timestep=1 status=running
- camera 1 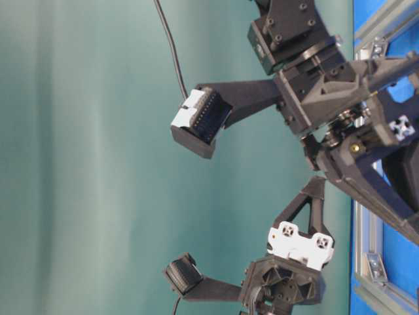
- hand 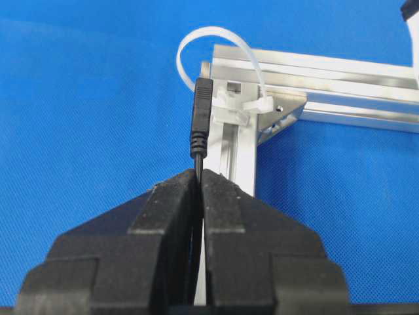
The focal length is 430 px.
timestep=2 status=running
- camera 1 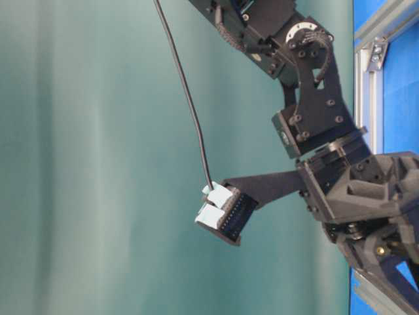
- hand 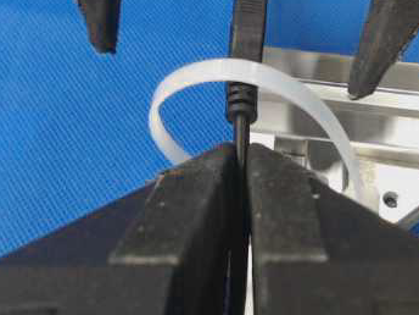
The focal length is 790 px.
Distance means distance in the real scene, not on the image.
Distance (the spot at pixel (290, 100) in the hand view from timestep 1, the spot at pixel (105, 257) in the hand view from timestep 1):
18.3 cm
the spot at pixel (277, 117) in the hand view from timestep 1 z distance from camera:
23.3 cm
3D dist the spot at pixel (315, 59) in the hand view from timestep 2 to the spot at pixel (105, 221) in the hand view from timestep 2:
11.1 cm
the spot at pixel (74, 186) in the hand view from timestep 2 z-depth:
21.6 cm
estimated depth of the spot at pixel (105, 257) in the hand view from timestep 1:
7.4 cm
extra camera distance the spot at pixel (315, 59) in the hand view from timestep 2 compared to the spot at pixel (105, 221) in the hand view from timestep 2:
9.8 cm
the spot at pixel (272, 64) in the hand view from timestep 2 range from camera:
20.1 cm
